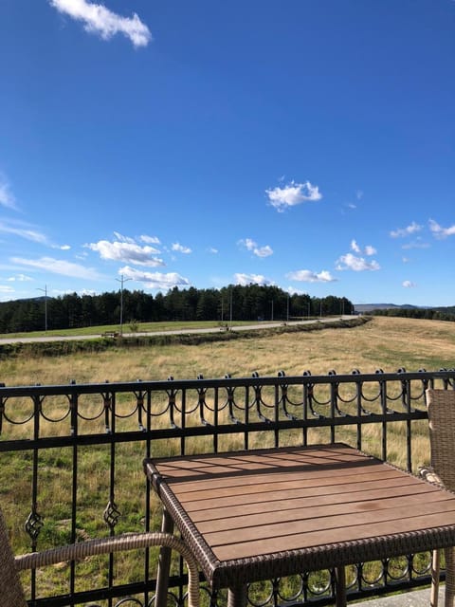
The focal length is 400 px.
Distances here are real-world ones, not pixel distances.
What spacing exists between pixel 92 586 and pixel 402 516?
272 centimetres

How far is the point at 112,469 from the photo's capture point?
193 cm

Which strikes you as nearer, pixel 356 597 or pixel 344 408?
pixel 356 597

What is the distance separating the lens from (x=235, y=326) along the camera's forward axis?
2089 inches

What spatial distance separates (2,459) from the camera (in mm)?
6332

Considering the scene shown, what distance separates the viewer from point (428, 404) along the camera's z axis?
2.18 meters

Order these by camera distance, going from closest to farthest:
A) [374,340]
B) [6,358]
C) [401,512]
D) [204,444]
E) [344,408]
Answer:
[401,512] < [204,444] < [344,408] < [6,358] < [374,340]

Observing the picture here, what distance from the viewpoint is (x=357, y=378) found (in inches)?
90.4

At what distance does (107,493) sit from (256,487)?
4335mm

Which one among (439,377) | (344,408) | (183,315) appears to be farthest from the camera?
(183,315)

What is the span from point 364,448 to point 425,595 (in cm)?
510

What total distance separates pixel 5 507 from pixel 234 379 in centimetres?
409

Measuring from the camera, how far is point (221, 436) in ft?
24.0

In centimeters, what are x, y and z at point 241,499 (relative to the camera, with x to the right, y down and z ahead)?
(5, 68, 140)

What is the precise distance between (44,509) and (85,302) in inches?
2488

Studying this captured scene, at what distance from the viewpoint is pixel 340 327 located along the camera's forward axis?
2142 inches

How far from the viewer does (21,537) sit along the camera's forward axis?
3.75 metres

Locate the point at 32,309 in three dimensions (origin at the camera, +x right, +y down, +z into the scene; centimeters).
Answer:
(-2889, 91, 5981)

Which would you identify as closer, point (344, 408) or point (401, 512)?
point (401, 512)

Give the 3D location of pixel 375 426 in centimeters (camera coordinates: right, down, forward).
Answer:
(338, 279, 918)

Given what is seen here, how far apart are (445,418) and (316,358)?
22.3m

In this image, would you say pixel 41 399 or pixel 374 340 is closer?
pixel 41 399

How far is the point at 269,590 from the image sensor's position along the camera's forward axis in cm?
309
